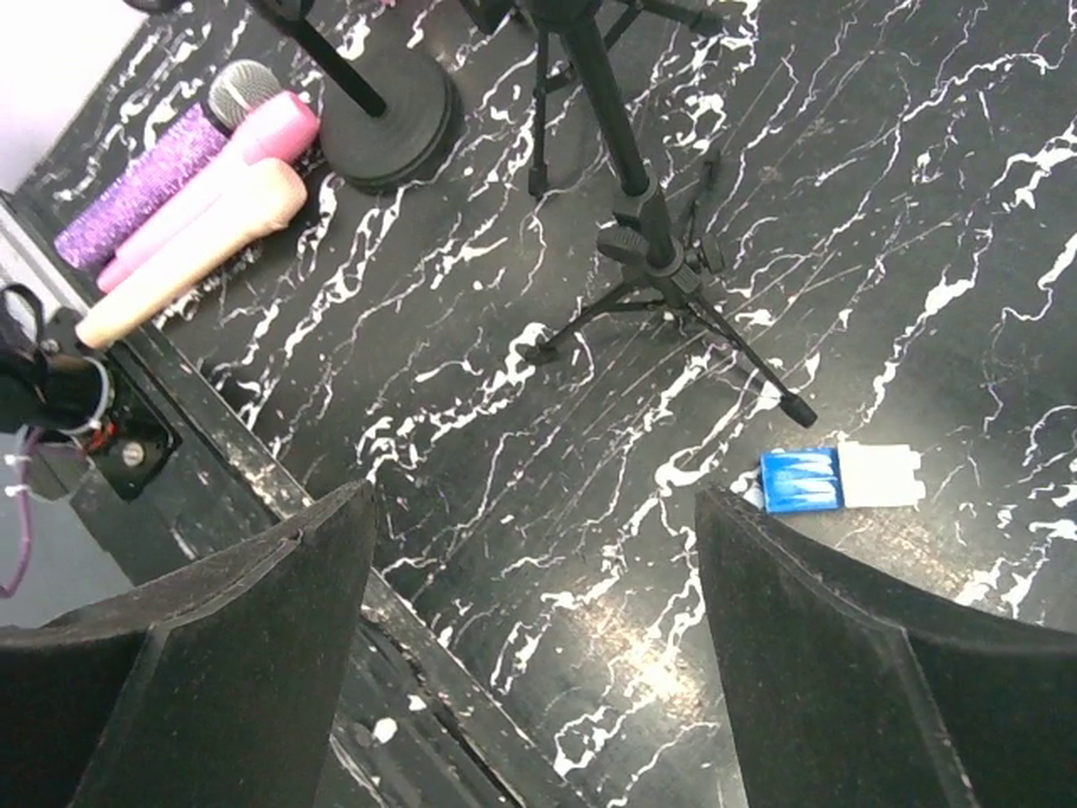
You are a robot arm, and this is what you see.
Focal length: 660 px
(1) To centre the pink mic near (253, 152) in a zoomed-in view, which direction should the image itself be dragged, left or right?
Solution: Right
(2) If the robot collected items in top-down order as shown in the photo, which of the pink mic near (253, 152) or the blue-and-white packet near (837, 477) would be collected earlier?
Solution: The pink mic
(3) Would you need to add to the purple glitter mic near (143, 194)'s x-coordinate to reach the centre's x?
Solution: Yes
(4) Which side of the blue-and-white packet near (837, 477), right or left as the camera sees it, would you poke so that it slides farther from the peach mic near (185, 253)?
Solution: Left
(5) After rotating the image 360 degrees, does the purple glitter mic near (143, 194) appear to the left of the blue-and-white packet near (837, 477)?
Solution: Yes
